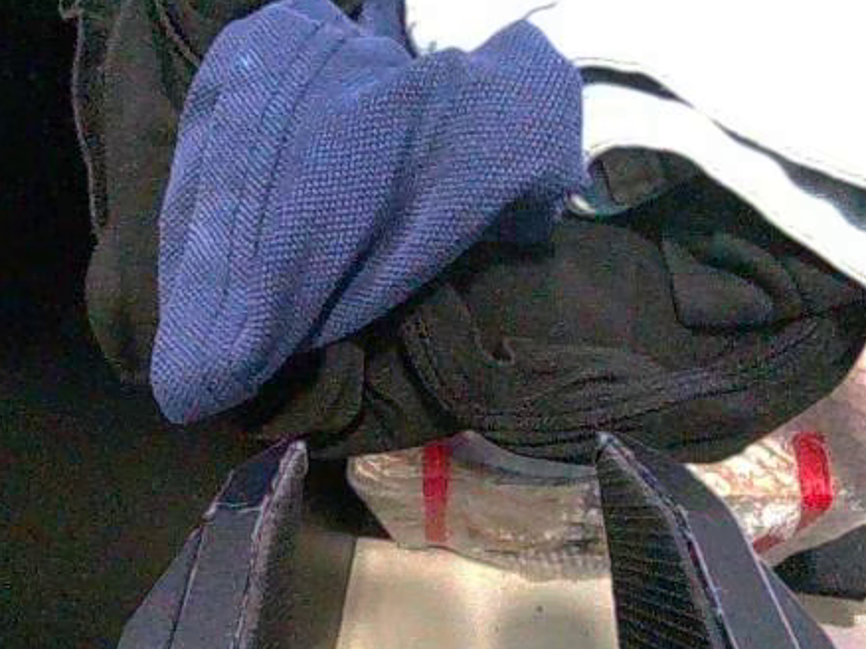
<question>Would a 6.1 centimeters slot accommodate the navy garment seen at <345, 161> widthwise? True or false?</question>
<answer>False</answer>
